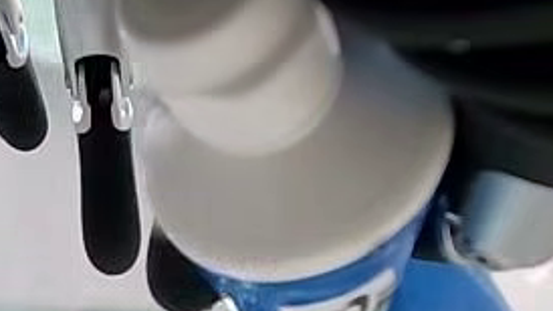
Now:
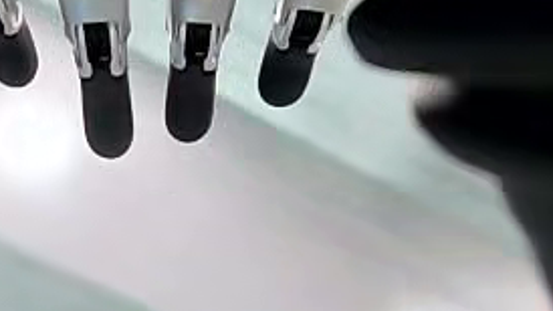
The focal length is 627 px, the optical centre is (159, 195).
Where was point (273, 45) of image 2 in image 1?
moved
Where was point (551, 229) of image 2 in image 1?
on the gripper
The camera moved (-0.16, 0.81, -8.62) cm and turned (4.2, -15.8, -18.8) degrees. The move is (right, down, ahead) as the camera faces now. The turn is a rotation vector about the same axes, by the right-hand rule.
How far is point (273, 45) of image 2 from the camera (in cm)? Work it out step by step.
Same point in image 1: it moved, so can't triangulate
Depth ≈ 16.5 cm
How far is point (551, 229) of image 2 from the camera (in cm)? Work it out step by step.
Same point in image 1: it moves with the camera, so can't triangulate
Depth ≈ 7.4 cm
